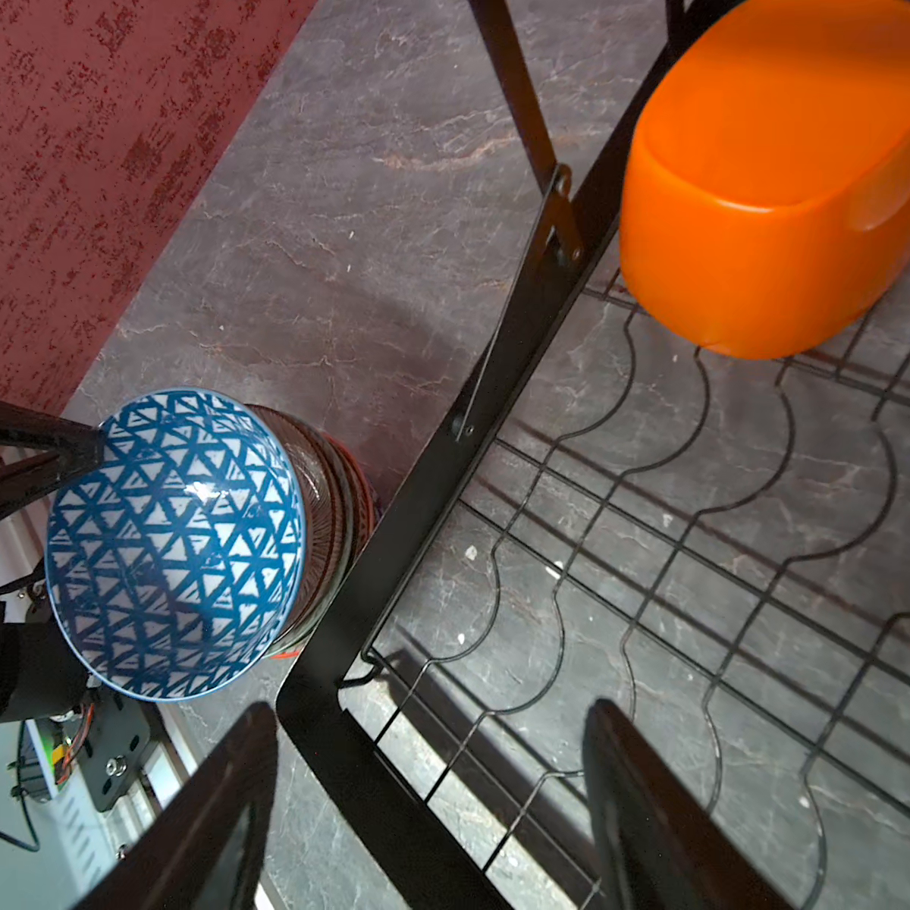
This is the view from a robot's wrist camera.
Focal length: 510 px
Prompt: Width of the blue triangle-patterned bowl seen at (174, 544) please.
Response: Somewhere near 10.9cm.

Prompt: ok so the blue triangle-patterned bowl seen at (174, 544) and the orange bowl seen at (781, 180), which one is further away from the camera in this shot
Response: The blue triangle-patterned bowl is the farther one.

